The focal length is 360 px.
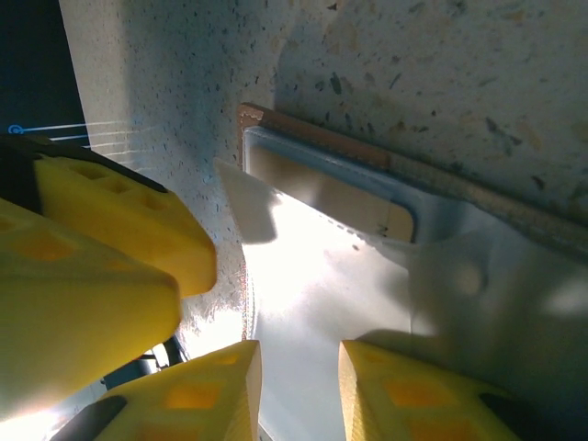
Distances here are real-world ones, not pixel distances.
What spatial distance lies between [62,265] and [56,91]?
1.929 feet

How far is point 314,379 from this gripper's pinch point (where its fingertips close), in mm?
24

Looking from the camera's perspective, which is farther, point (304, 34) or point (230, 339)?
point (230, 339)

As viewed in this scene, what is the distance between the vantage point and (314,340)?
10.7 centimetres

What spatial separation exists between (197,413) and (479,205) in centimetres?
5.8

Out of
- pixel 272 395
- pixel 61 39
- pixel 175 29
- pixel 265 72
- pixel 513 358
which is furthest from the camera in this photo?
pixel 61 39

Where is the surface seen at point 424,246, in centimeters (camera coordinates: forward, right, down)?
(6.8, 2.4, 0.4)

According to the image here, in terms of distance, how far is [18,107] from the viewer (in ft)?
1.695

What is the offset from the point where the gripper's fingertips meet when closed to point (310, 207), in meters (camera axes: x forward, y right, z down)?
(0.000, 0.002, -0.039)

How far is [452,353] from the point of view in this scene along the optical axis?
0.070m

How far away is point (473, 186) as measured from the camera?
0.200ft

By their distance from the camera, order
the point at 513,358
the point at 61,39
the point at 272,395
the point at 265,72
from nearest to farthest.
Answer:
the point at 513,358 → the point at 265,72 → the point at 272,395 → the point at 61,39

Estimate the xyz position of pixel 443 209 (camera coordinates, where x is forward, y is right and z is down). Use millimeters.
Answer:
(64, 26, -3)

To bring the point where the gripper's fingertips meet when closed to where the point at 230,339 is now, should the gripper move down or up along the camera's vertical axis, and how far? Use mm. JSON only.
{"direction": "down", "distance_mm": 30}

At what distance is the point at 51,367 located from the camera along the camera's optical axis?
69 millimetres

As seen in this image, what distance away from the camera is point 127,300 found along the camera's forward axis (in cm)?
7.5

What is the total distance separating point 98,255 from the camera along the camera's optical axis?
7.9 cm

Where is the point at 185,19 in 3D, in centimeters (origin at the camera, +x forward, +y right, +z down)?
(14.5, -4.5, -8.3)

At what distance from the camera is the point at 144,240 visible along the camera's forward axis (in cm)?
10.7

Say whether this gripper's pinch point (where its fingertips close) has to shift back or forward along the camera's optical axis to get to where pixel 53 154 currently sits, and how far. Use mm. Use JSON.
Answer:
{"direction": "forward", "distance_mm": 24}

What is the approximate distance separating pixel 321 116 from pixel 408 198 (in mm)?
35

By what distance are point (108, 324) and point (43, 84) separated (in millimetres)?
596

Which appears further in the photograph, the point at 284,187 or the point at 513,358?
the point at 284,187

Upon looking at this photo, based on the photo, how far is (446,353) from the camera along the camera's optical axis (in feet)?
0.235

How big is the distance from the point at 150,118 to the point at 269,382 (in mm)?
174

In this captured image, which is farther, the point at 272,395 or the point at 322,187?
the point at 272,395

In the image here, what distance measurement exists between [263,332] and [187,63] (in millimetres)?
116
